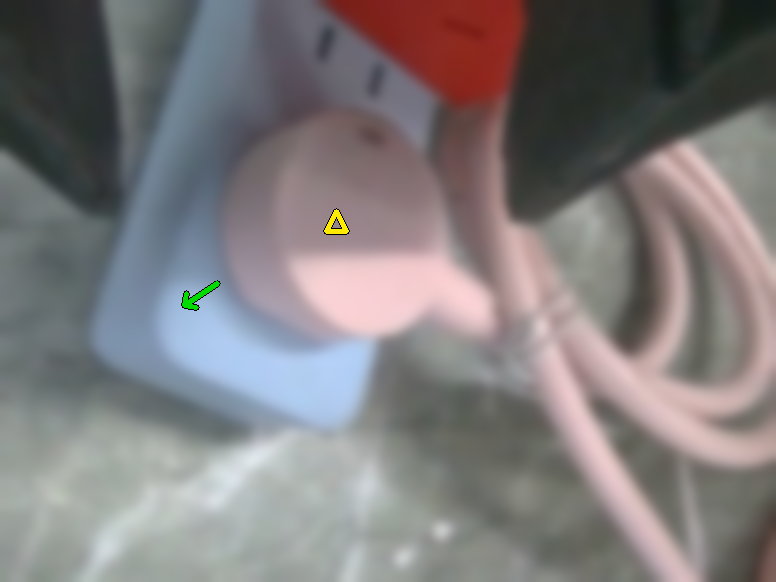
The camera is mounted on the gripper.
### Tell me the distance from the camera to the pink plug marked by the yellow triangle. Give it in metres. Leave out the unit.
0.151

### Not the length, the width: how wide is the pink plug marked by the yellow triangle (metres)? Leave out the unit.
0.038

